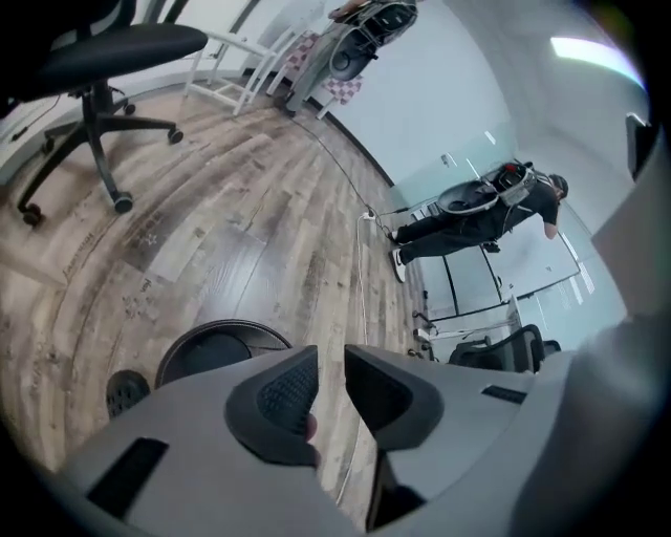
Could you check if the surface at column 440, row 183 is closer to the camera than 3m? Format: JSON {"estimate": true}
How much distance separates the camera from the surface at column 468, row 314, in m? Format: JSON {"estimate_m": 1.19}
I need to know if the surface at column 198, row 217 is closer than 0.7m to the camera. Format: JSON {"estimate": true}
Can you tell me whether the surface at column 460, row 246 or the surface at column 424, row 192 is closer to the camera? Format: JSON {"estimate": "surface at column 460, row 246"}
